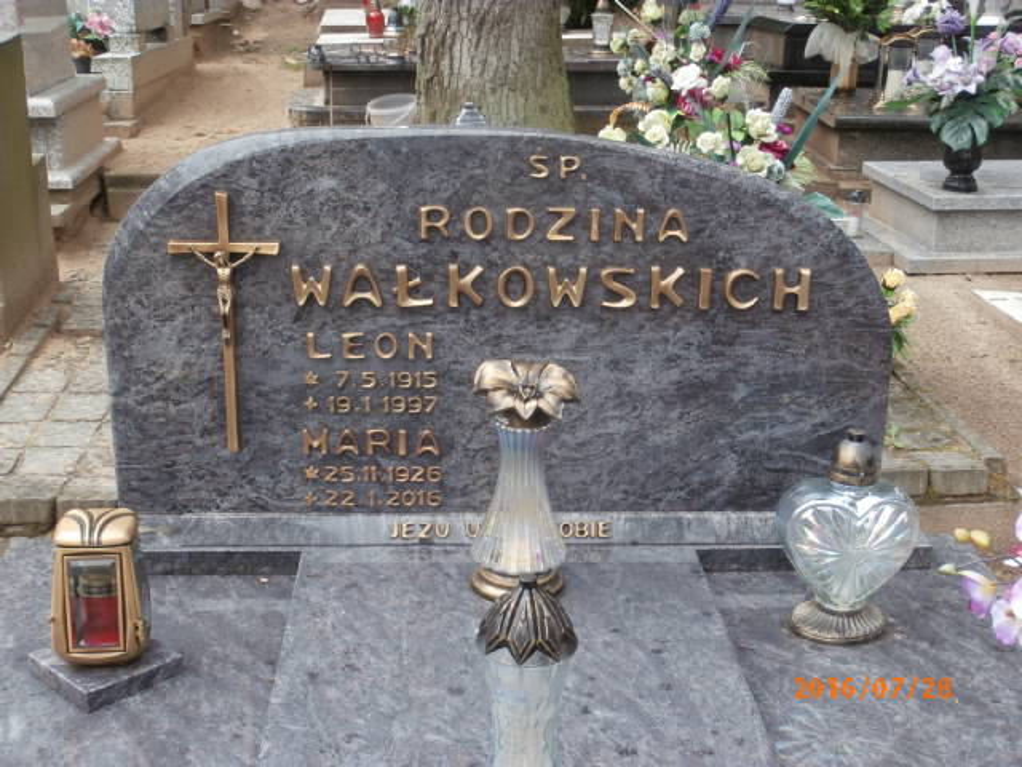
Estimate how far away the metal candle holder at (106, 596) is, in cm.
151.4
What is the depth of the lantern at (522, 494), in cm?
169.0
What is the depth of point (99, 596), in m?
1.468
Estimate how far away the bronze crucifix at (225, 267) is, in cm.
173.4
